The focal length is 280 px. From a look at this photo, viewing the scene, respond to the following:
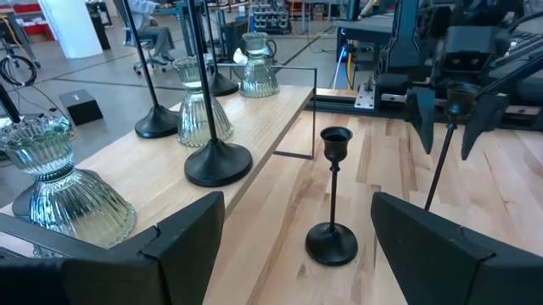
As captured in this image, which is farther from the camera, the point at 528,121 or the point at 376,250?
the point at 528,121

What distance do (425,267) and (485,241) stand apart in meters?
0.016

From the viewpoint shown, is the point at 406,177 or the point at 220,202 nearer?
the point at 220,202

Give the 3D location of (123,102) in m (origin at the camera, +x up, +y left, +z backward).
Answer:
(0.626, 1.801, -3.272)

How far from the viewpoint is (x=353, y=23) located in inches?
42.91

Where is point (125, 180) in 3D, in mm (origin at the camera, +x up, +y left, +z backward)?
(-26, 145, -267)

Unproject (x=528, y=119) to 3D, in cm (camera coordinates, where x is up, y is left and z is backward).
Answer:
(7.6, -56.0, -59.8)

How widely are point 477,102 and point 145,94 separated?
3729mm

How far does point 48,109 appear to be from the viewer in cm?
294.0

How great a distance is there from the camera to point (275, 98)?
17.08 inches

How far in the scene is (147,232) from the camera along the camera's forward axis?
7.0cm

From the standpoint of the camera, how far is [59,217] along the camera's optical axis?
0.182 metres

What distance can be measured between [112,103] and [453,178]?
11.832 feet

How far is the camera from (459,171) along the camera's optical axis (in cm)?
48.3

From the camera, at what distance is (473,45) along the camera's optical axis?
11.76 inches

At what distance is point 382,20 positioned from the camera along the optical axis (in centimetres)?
107.8

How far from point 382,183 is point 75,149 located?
8.809 ft

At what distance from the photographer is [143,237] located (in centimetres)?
6.7

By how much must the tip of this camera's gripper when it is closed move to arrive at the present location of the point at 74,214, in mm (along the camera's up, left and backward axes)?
(-22, 145, -74)

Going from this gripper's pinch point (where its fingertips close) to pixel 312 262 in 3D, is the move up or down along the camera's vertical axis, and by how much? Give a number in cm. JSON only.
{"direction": "down", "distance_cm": 11.6}

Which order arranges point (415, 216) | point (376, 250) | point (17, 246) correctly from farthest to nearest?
point (376, 250) → point (17, 246) → point (415, 216)

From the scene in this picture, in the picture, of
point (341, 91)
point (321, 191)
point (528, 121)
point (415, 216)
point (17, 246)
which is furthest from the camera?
point (341, 91)

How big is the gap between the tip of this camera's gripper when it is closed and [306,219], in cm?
30.8

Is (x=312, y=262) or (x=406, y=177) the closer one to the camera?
(x=312, y=262)

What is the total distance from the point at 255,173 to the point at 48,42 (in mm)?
7566

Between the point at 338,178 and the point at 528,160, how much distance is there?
355 millimetres

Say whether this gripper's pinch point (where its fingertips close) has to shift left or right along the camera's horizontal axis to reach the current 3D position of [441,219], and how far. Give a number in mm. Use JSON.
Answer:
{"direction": "right", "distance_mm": 39}
